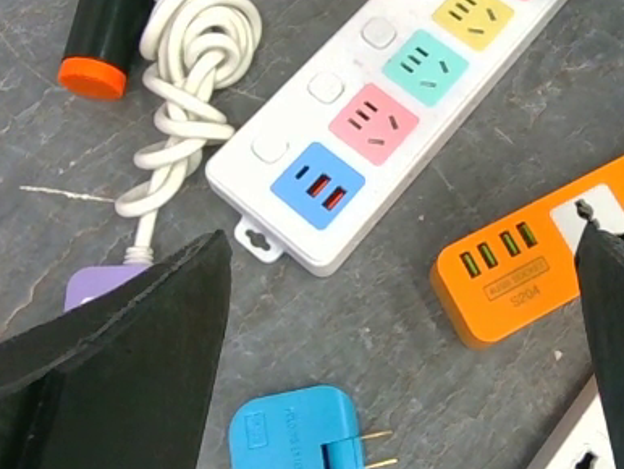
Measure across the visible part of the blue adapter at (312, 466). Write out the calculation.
True size ≈ 5.9 cm
Edges: (231, 466), (367, 466)
Size in the image = 367 - 231 = 136 px
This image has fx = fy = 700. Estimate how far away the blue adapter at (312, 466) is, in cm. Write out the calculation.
Distance from the camera = focal length · true size / size in the image = 700 · 5.9 / 136 = 30.4 cm
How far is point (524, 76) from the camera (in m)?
0.400
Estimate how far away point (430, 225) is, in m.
0.365
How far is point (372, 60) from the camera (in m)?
0.363
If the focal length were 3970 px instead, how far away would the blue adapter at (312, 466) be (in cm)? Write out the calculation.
Distance from the camera = focal length · true size / size in the image = 3970 · 5.9 / 136 = 172.2 cm
